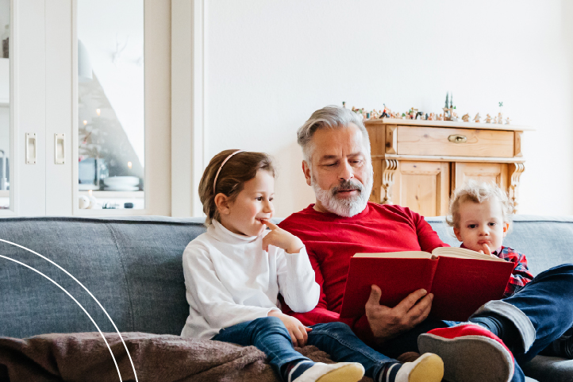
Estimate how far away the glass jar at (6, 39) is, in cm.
310.2
